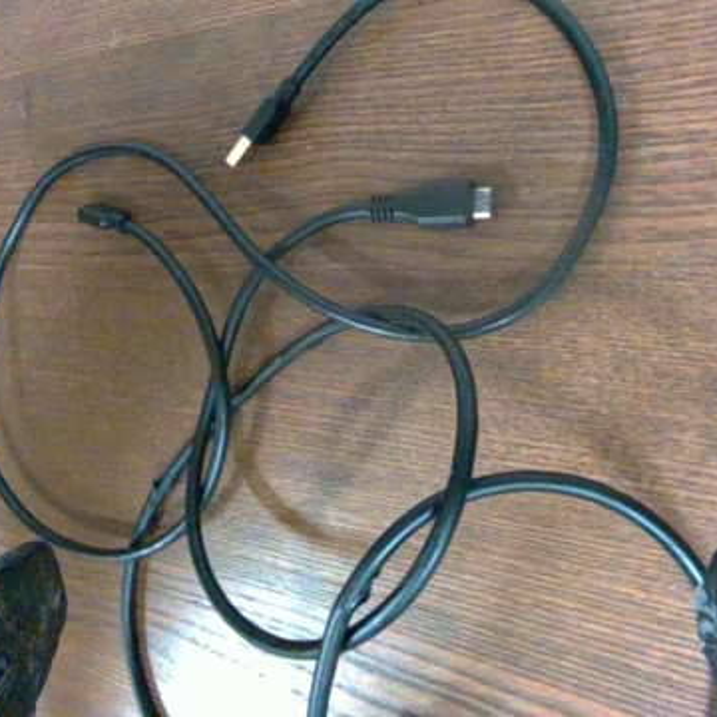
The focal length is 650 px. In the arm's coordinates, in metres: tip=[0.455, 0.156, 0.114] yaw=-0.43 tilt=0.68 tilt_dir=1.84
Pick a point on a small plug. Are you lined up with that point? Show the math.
Small plug: at (100, 216)
Spot straight below the gripper: (551, 501)
Offset right in the image ≈ -0.202 m
Offset up in the image ≈ 0.113 m
Image right, in the arm's axes = (cos(yaw), sin(yaw)) = (cos(-0.43), sin(-0.43)) = (0.909, -0.417)
Image up, in the arm's axes = (-sin(yaw), cos(yaw)) = (0.417, 0.909)
Move = offset right × image right + offset up × image up = -0.202 × (0.909, -0.417) + 0.113 × (0.417, 0.909) = (-0.136, 0.187) m
Goal = tip + move = (0.455, 0.156) + (-0.136, 0.187) = (0.319, 0.343) m
Distance to move = √((-0.136)² + 0.187²) = 0.231 m
Lined up (within 0.02 m)? 0.231 ≥ 0.02, so no
